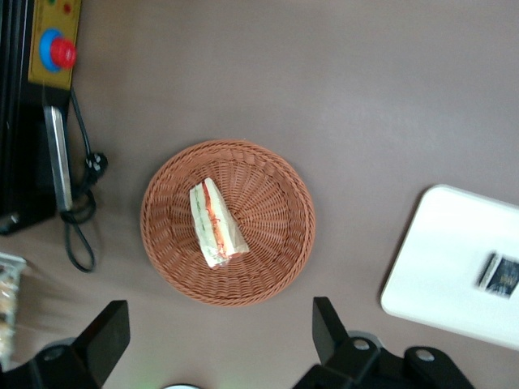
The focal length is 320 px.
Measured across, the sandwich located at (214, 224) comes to 6.3 centimetres.
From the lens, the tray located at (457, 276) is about 60.5 centimetres away.
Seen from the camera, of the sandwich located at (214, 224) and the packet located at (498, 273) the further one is the packet.
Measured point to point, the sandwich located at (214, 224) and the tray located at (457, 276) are 48.1 centimetres apart.
